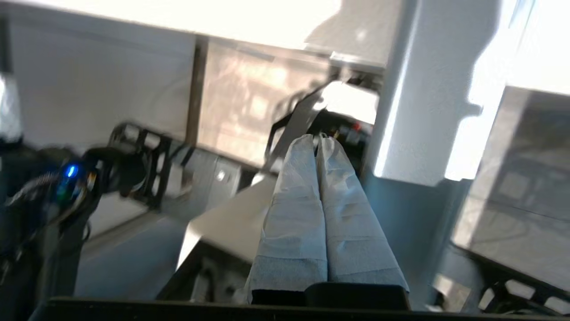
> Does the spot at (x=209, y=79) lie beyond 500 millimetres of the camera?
Yes.
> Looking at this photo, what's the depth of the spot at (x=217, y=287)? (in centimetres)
The spot at (x=217, y=287) sits about 22.4 centimetres away.
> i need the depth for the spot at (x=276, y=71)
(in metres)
Around 1.144 metres.
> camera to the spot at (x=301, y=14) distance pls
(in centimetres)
Roughly 36.4 centimetres from the viewpoint.
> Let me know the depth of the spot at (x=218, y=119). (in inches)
50.3 inches.
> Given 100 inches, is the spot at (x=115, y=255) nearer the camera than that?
Yes.
